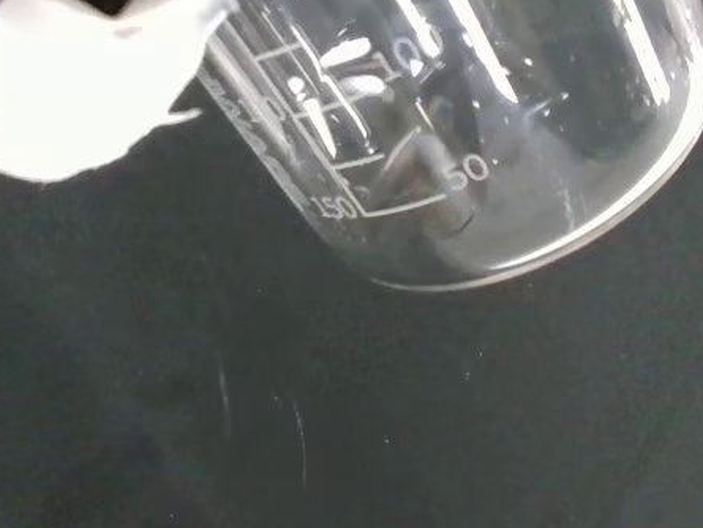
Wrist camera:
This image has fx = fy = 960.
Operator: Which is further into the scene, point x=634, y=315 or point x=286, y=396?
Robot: point x=634, y=315
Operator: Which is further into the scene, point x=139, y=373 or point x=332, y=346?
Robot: point x=332, y=346
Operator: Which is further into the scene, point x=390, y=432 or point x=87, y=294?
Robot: point x=390, y=432
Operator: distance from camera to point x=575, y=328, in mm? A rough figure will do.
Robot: 444
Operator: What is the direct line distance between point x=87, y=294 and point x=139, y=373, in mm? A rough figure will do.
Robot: 30
